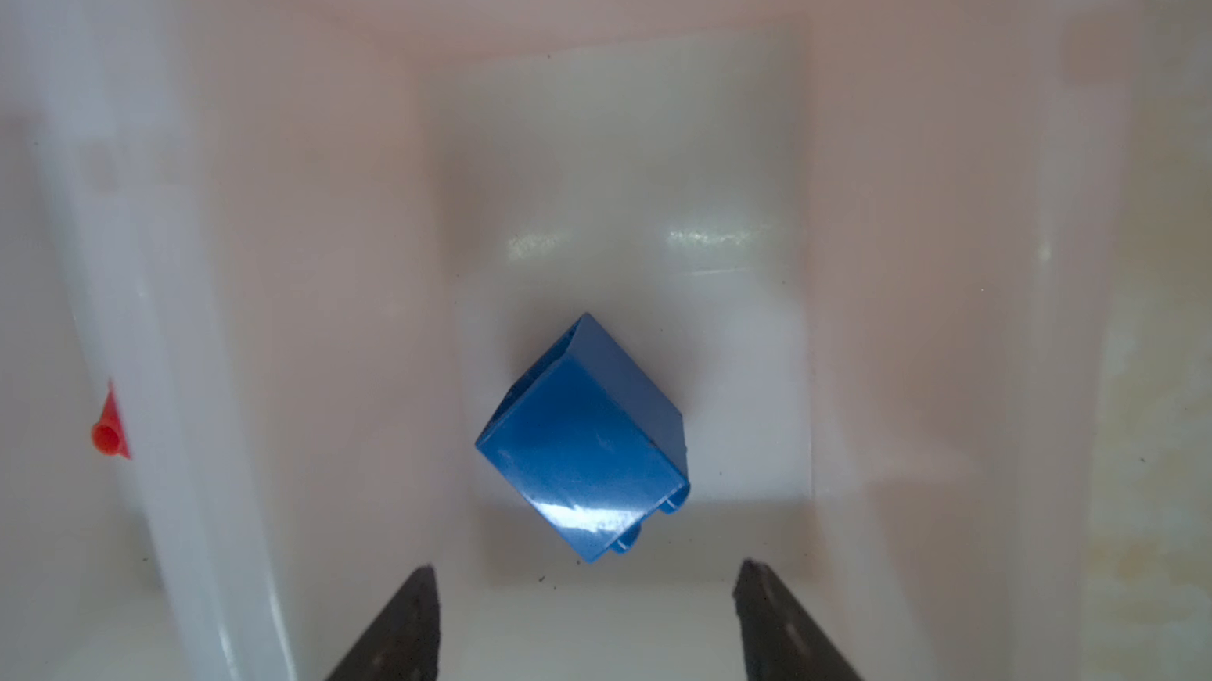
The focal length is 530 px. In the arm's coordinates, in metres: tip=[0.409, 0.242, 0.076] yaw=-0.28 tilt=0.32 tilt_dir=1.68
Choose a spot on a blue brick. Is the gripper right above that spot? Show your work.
Blue brick: at (583, 435)
Spot straight below the gripper: (595, 514)
Gap right in the image ~ -0.003 m
Gap up in the image ~ 0.018 m
Image right, in the arm's axes = (cos(yaw), sin(yaw)) = (cos(-0.28), sin(-0.28)) = (0.961, -0.276)
Image up, in the arm's axes = (-sin(yaw), cos(yaw)) = (0.276, 0.961)
Move = gap right * image right + gap up * image up = -0.003 * (0.961, -0.276) + 0.018 * (0.276, 0.961) = (0.002, 0.018) m
New position = tip + move = (0.409, 0.242) + (0.002, 0.018) = (0.411, 0.260) m
Length of the move = sqrt(0.002**2 + 0.018**2) = 0.018 m
Lined up (within 0.02 m)? 0.018 < 0.02, so yes
